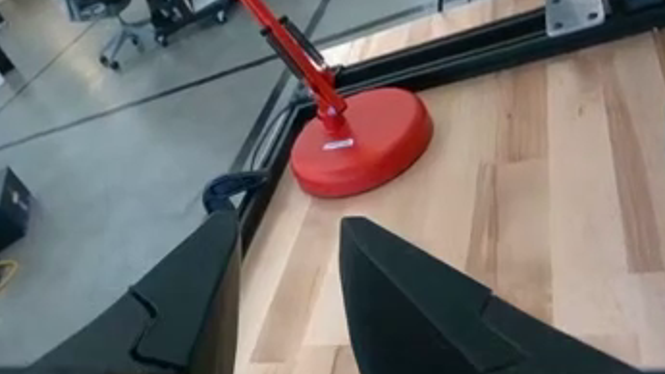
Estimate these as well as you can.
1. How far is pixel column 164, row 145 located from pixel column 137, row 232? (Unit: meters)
approximately 0.665 meters
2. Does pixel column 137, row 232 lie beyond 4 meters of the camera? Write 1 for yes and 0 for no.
0
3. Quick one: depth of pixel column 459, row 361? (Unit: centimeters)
approximately 6.7 centimeters
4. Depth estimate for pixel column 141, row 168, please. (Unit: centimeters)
approximately 293.3 centimeters
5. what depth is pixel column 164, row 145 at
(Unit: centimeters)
approximately 301.7 centimeters
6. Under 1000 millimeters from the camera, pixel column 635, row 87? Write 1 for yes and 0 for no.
1
